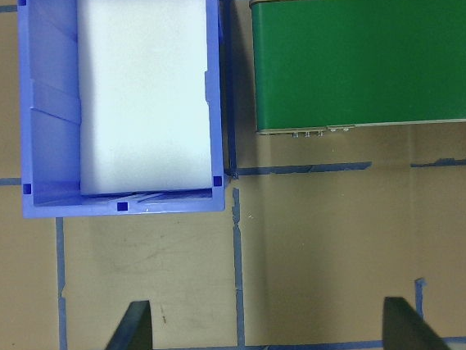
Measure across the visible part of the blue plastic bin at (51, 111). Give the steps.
True span ≈ 21.2 cm
Opposite edges: (20, 96), (218, 90)
Apparent span = sqrt((218 - 20)^2 + (96 - 90)^2) = 198 px
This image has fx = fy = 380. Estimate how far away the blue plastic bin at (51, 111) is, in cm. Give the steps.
Depth = focal length * true span / apparent span = 380 * 21.2 / 198 = 40.7 cm
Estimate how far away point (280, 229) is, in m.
0.513
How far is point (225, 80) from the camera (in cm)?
51.5
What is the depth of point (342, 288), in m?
0.510
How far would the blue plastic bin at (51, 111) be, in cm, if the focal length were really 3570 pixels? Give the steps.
Depth = focal length * true span / apparent span = 3570 * 21.2 / 198 = 382.2 cm
